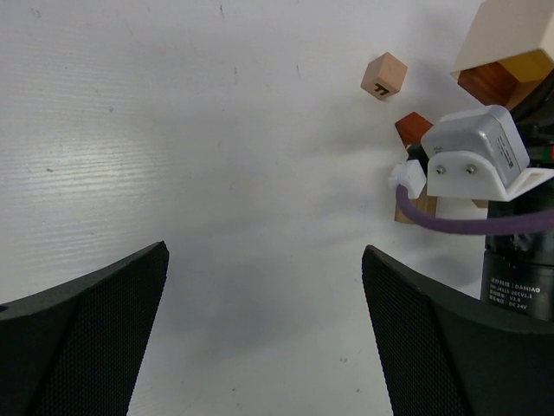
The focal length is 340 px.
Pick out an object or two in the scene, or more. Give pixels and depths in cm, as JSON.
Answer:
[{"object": "tan cube", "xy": [383, 76], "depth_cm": 33.3}, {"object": "reddish-brown block", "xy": [486, 81], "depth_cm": 28.0}, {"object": "reddish block", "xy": [414, 127], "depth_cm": 35.9}, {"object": "tray", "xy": [511, 30], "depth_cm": 25.5}]

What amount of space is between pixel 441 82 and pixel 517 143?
0.880ft

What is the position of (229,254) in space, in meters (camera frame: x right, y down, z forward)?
(-0.041, 0.039, 0.304)

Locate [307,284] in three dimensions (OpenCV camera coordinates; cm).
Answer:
(3.2, 7.3, 33.4)

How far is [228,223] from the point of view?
0.995 ft

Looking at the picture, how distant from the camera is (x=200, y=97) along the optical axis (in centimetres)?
29.3

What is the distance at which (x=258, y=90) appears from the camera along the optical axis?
12.34 inches

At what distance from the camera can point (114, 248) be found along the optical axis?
0.268m

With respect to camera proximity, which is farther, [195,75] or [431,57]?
[431,57]

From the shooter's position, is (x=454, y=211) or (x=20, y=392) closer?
(x=20, y=392)

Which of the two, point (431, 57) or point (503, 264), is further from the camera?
point (431, 57)

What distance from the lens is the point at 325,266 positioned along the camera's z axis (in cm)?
34.2

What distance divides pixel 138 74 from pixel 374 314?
0.256 meters

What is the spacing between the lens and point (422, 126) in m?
0.357

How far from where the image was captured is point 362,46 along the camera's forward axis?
14.09 inches

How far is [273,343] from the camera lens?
320 mm

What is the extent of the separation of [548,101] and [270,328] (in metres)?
0.281

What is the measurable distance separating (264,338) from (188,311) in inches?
3.04
